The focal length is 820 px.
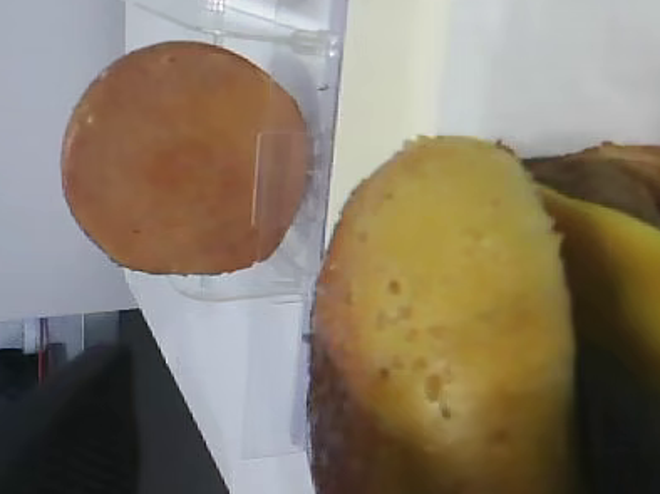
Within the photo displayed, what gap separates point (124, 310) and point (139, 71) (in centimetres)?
58.3

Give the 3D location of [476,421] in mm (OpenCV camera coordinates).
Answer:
(18, 22, 102)

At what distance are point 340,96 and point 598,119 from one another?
95 mm

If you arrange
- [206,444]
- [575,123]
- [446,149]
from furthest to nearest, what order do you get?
1. [206,444]
2. [575,123]
3. [446,149]

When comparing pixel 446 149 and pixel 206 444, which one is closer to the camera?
pixel 446 149

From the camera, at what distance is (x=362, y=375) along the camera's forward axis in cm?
11.5

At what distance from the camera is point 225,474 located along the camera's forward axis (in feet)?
1.634

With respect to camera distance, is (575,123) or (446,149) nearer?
(446,149)

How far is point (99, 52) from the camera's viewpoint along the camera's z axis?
750 mm

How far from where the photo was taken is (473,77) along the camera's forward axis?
22.8 centimetres

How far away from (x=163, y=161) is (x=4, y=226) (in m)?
0.498

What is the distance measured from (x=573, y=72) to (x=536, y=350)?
109 millimetres

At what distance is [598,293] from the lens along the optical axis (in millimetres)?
127

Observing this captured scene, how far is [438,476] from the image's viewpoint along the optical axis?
10.5 cm

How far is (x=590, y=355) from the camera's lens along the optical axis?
113mm

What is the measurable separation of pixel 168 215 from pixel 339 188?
8.3cm

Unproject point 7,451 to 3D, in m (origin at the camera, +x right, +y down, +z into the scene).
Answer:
(-0.033, 0.021, 0.087)

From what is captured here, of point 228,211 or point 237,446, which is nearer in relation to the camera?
point 228,211

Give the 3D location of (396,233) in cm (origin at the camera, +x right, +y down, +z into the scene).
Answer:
(0.9, -0.2, 11.4)

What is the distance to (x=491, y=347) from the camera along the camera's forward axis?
103 mm

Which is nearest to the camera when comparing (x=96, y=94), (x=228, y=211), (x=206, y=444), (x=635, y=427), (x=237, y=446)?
(x=635, y=427)

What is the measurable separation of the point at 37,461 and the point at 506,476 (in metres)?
0.054

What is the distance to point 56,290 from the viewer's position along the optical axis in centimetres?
78.5
